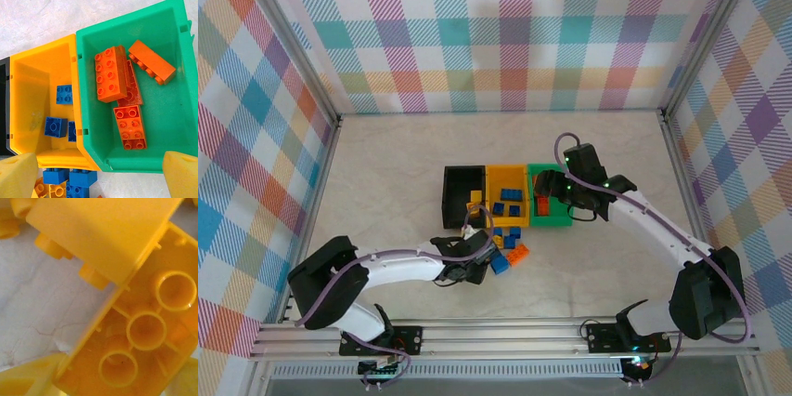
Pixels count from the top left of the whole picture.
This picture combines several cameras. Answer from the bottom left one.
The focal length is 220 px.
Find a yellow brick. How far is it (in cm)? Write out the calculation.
Position in the image: (152, 339)
Edges: (109, 299), (186, 358)
Size in the image = sqrt((186 - 109)^2 + (358 - 299)^2) = 97 px
Physical size ≈ 3.0 cm
Depth = focal length * physical size / size in the image = 220 * 3.0 / 97 = 6.8 cm
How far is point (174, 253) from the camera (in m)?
0.067
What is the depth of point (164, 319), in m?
0.073
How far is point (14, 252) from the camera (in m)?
0.090
